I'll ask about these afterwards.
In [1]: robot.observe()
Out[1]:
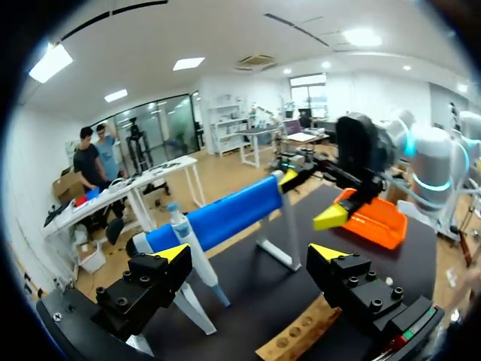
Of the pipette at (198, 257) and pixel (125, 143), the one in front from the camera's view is the pipette at (198, 257).
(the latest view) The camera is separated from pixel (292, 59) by 3.05 meters.
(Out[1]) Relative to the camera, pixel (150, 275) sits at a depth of 0.05 meters.
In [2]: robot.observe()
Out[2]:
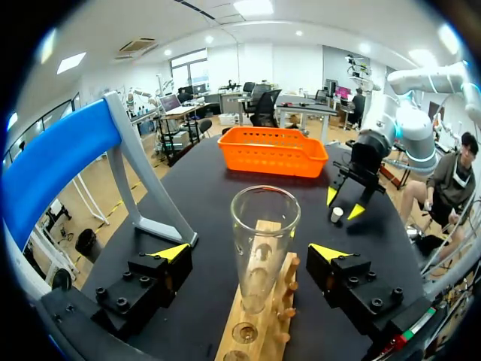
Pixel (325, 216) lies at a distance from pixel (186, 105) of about 2.30 meters.
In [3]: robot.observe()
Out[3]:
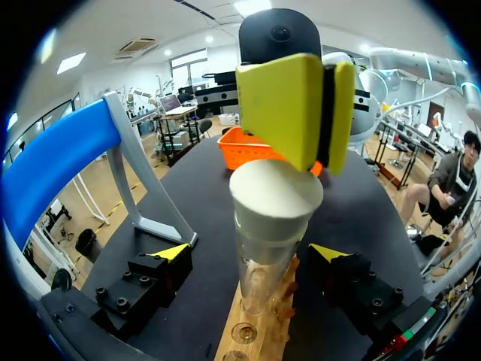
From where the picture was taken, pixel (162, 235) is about 0.27 meters away.
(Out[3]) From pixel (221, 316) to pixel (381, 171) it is 2.66 meters.
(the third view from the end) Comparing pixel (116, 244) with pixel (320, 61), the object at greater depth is pixel (320, 61).
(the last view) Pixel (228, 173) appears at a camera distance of 0.44 meters.
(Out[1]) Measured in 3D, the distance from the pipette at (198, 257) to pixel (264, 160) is 3.53 meters.
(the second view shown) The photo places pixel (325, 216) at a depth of 0.31 meters.
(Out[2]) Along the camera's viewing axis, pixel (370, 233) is 0.25 meters out.
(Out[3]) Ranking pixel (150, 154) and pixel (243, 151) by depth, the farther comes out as pixel (150, 154).
